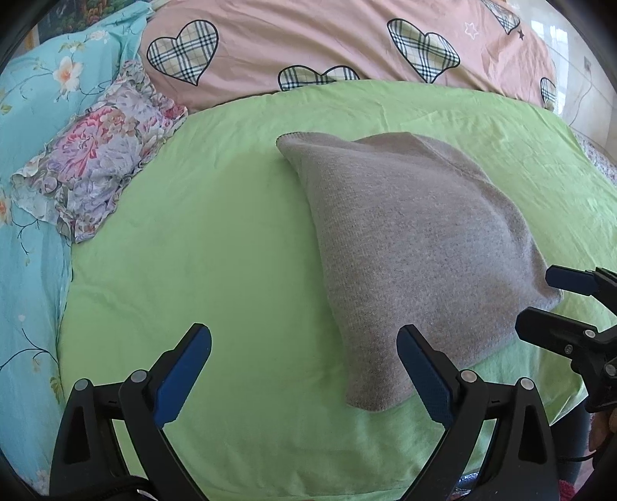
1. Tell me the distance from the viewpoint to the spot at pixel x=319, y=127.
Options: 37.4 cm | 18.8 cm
37.4 cm
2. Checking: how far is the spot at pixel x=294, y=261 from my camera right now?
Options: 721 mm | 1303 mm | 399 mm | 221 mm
221 mm
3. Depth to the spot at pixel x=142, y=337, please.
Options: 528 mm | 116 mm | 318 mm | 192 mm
192 mm
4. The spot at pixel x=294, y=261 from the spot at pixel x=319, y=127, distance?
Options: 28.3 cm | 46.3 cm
28.3 cm
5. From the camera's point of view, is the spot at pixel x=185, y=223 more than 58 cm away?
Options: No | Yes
No
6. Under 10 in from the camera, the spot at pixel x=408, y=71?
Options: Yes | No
No
